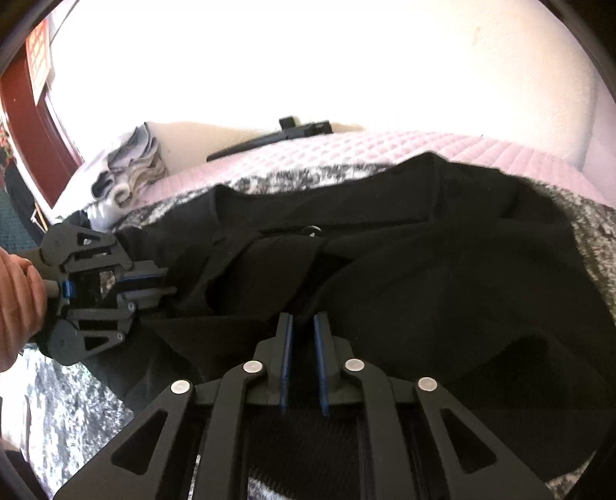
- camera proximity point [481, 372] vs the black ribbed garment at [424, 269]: Point [481, 372]
